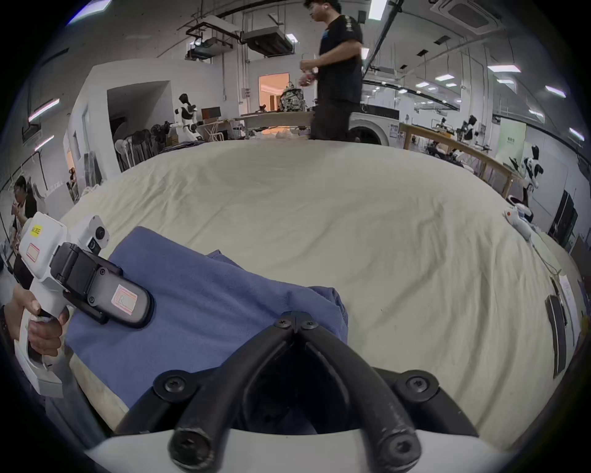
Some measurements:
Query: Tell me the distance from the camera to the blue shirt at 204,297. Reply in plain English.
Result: Along the camera's viewing axis, the blue shirt at 204,297 is 18.7 centimeters out.
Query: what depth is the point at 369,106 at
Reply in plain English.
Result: The photo places the point at 369,106 at a depth of 103.5 centimeters.
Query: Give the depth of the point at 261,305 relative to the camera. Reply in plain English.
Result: The point at 261,305 is at a depth of 17.9 centimeters.
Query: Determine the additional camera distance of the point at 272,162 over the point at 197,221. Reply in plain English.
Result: Behind the point at 197,221, at a greater camera distance, sits the point at 272,162, by 22.0 centimeters.
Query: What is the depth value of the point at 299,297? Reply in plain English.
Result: The depth at the point at 299,297 is 17.2 centimeters.
